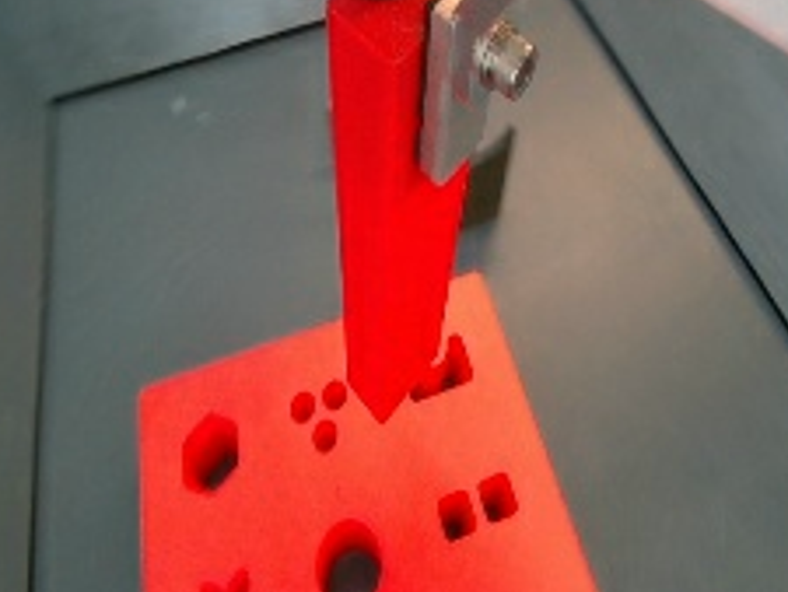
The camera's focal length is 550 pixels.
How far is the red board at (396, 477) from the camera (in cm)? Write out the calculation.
Physical size ≈ 23.2 cm
Opposite edges: (145, 482), (551, 474)
Size in pixels = sqrt((551 - 145)^2 + (482 - 474)^2) = 406 px
Distance from the camera = focal length * physical size / size in pixels = 550 * 23.2 / 406 = 31.4 cm
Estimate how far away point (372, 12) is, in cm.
12.8
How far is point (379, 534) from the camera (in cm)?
29.8
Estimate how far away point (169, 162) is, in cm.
48.9
